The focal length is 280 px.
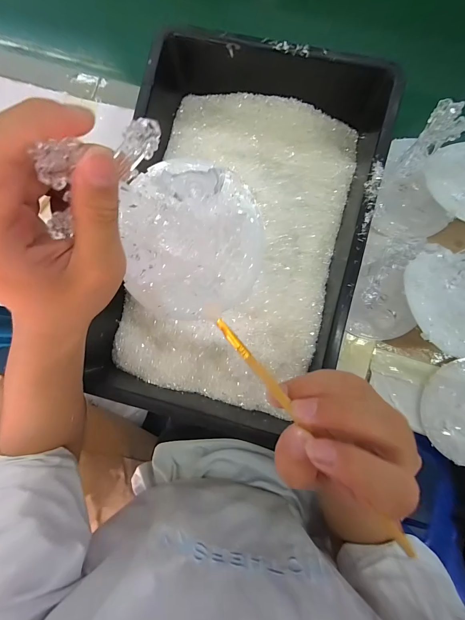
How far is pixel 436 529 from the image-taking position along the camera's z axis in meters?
0.611

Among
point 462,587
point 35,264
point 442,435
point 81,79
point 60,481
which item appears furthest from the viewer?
point 462,587

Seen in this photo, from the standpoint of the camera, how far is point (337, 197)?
34.8 cm

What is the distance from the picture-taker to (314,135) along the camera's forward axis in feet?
1.150

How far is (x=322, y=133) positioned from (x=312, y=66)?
7.1 centimetres

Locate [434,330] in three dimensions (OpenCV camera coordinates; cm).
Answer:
(20.9, 2.1, 29.1)

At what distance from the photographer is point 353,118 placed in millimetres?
355

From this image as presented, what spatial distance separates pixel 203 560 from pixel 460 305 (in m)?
0.348

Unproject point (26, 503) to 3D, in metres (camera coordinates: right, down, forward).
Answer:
(-0.185, 0.174, 0.252)

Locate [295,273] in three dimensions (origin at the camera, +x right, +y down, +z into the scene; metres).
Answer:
(0.078, -0.045, 0.350)

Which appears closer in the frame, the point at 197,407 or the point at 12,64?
the point at 197,407

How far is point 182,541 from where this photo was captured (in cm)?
26.9

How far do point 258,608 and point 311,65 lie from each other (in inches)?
21.06

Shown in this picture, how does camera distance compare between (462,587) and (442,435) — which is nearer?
(442,435)

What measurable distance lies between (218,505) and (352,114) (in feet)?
1.649

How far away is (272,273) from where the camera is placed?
0.355 m

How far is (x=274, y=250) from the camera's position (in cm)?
36.3

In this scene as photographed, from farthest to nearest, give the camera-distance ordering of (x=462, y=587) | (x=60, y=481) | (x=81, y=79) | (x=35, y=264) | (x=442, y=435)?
(x=462, y=587)
(x=81, y=79)
(x=442, y=435)
(x=60, y=481)
(x=35, y=264)

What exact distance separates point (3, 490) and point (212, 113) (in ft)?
1.556

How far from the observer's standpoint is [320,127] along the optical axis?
355 mm

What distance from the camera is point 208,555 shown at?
0.867 ft

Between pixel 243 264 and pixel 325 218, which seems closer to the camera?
pixel 243 264

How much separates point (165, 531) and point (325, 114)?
50.9 centimetres
